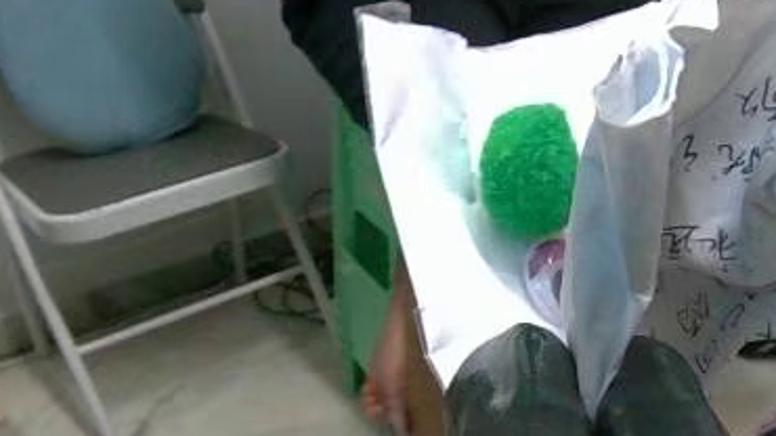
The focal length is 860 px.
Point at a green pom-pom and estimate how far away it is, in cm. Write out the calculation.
Position in the image: (527, 168)
Opposite edges: (528, 105), (528, 242)
Size in pixels = 242 - 105 = 137 px
Physical size: about 1.9 cm
Depth = focal length * physical size / size in pixels = 860 * 1.9 / 137 = 11.9 cm
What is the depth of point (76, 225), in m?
1.085
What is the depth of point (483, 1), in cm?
89.9
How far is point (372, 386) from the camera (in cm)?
101.7
